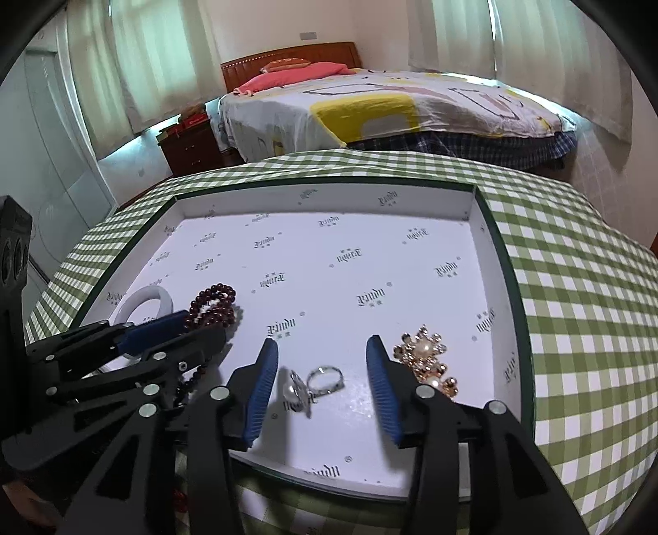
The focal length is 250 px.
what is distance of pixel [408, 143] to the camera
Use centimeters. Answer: Around 42.7 centimeters
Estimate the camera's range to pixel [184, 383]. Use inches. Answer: Around 5.2 inches
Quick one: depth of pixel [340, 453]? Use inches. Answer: Around 4.0 inches
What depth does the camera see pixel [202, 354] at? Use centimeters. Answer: Around 12.3 centimeters
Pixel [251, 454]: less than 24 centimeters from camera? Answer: Yes
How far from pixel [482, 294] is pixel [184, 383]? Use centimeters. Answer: Around 20.2 centimeters
